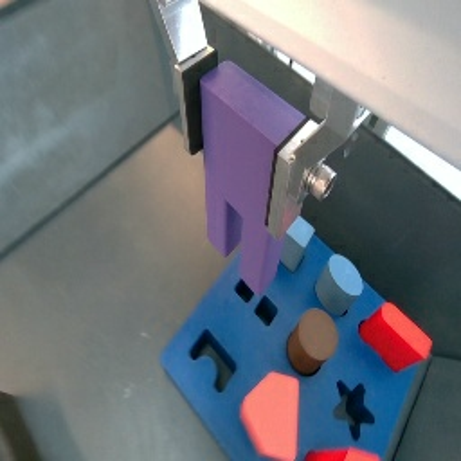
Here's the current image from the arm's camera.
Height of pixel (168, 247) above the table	0.0 centimetres
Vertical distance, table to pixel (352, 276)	10.0 centimetres
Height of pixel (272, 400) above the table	10.0 centimetres
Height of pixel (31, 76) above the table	10.2 centimetres
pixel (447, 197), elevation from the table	14.4 centimetres
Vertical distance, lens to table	38.2 centimetres
